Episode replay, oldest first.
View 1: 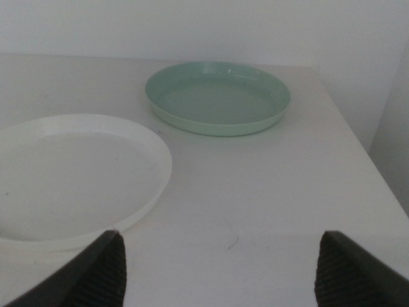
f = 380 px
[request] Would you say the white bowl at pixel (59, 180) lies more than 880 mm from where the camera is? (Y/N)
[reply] N
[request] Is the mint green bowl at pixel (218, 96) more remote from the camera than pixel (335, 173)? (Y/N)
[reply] Y
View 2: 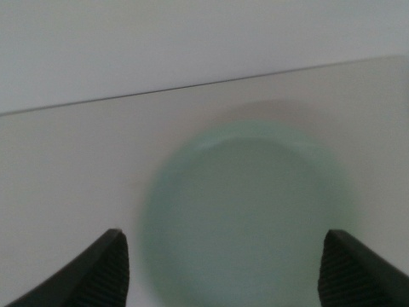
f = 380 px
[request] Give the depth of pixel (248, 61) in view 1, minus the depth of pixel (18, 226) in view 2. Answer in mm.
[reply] 257 mm
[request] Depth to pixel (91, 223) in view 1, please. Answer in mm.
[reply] 324 mm
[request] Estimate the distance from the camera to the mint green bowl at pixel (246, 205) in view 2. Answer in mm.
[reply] 359 mm
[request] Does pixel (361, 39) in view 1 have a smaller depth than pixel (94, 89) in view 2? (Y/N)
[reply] N
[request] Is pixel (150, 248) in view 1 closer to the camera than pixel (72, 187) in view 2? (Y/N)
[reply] Y
